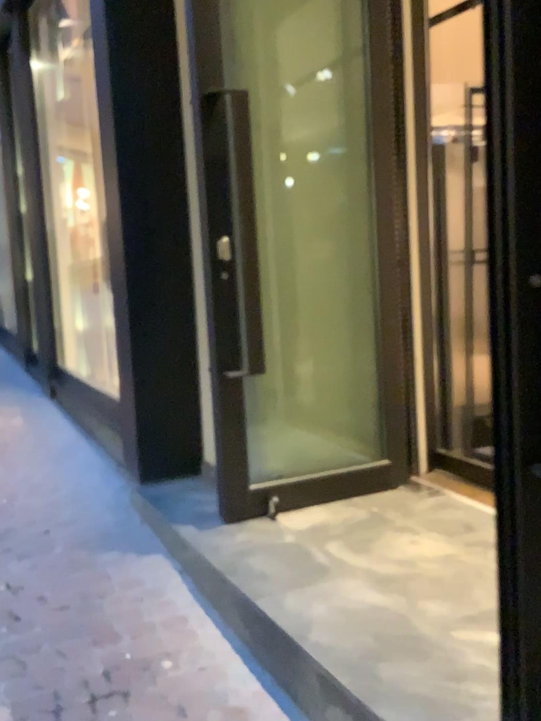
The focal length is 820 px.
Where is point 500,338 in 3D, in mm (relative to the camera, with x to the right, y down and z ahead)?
(444, -42, 1579)

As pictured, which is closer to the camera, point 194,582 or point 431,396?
point 194,582

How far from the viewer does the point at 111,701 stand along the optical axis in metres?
2.20

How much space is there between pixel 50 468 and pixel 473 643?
2588 mm

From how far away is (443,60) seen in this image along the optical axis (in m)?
3.21

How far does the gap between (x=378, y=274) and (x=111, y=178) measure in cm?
118

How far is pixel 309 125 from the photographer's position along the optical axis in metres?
3.17

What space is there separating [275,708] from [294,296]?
1.57 metres

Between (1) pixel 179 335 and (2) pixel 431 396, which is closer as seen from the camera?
(2) pixel 431 396

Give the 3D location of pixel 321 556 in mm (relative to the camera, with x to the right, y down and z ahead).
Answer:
(161, 622, 2642)

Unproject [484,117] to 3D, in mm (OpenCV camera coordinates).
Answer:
(395, -447, 1486)

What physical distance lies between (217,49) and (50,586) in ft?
6.50

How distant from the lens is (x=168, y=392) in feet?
11.8

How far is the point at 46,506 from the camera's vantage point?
3.56 m

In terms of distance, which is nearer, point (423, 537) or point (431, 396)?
point (423, 537)

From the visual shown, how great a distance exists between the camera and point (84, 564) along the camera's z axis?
3004 mm

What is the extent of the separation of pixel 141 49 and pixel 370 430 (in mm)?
1843

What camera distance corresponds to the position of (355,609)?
2.25 m

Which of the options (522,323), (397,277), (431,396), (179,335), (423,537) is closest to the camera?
(522,323)

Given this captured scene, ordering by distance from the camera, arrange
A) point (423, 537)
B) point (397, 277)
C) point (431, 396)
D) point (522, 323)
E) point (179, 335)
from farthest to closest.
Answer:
1. point (179, 335)
2. point (397, 277)
3. point (431, 396)
4. point (423, 537)
5. point (522, 323)

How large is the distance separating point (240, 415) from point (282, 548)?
550 mm

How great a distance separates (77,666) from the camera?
93.1 inches

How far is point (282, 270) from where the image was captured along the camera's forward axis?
3.19 meters
